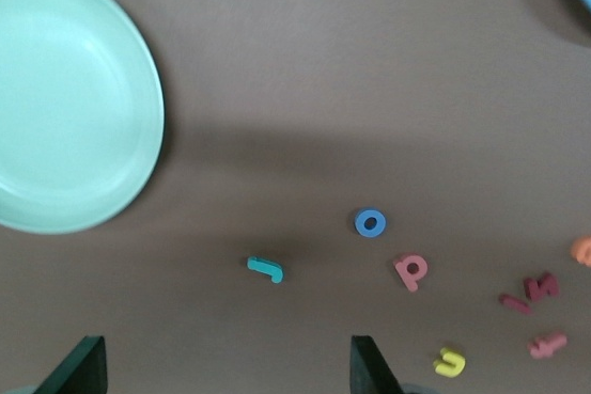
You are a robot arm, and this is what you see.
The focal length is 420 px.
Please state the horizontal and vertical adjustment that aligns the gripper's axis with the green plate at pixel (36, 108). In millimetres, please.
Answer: left: 161 / up: 111
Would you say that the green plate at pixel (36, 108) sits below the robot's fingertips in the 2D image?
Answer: no
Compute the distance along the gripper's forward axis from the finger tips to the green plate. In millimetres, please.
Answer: 167
